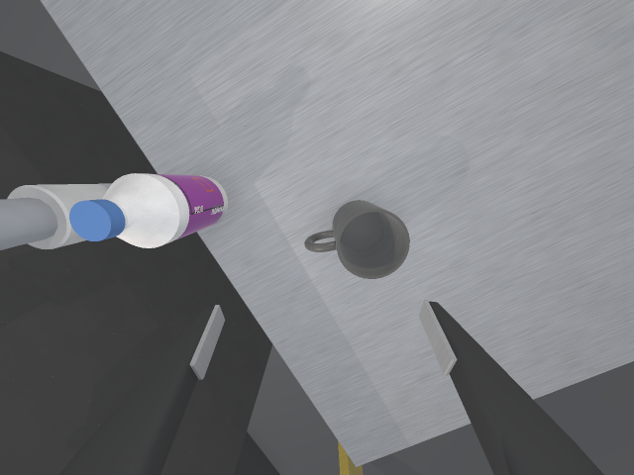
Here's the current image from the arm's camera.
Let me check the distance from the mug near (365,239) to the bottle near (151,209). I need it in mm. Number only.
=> 252
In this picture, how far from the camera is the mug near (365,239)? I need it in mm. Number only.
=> 343
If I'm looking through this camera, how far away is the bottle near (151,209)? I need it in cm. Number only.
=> 20.4
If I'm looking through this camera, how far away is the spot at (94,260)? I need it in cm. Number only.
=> 52.2
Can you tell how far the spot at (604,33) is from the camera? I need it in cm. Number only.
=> 28.3
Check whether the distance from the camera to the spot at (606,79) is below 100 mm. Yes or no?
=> no
